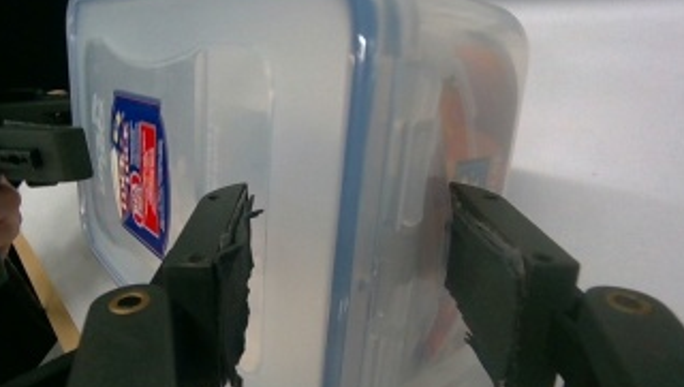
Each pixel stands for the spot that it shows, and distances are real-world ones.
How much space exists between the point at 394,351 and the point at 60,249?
0.356m

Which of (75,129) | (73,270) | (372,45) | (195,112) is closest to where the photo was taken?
(372,45)

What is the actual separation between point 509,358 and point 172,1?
0.455ft

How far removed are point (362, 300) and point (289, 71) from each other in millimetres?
47

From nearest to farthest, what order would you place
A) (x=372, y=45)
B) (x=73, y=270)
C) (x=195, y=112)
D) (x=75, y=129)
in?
(x=372, y=45), (x=195, y=112), (x=75, y=129), (x=73, y=270)

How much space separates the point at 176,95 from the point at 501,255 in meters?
0.124

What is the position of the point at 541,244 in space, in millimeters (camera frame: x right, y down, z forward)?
(32, 8, 77)

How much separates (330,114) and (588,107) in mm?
125

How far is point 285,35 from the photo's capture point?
92 mm

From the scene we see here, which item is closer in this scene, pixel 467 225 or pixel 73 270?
pixel 467 225

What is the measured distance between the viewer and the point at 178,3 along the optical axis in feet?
0.463

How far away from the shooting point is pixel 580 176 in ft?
0.532

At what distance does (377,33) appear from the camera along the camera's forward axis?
76 millimetres

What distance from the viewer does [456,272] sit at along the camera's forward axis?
0.314 ft

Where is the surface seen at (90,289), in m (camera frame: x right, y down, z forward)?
(-0.173, 0.066, 0.308)

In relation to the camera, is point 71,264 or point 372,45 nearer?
point 372,45

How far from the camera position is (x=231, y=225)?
80 millimetres

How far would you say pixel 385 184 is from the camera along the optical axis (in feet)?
0.269

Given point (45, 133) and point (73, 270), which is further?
point (73, 270)

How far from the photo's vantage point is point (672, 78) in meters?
0.160

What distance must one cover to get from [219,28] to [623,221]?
0.436 feet

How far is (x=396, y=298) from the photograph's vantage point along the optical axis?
0.092 meters

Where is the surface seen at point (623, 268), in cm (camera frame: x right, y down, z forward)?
(8.3, 2.2, 14.4)
